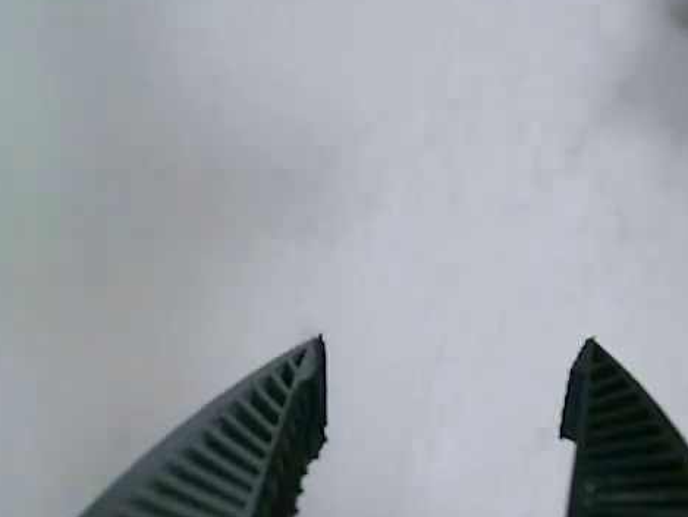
In this picture, how far from the camera is the spot at (276, 319)?
=> ~25 cm
In this picture, how far from the camera is the spot at (616, 354)?
=> ~22 cm
In this picture, how far from the camera is the spot at (631, 307)?
=> ~22 cm
In this picture, how far from the camera is the spot at (489, 442)?
=> ~23 cm
In this picture, how far from the camera is the spot at (121, 119)?
=> ~26 cm
In this picture, how far from the camera is the spot at (439, 409)?
=> ~23 cm
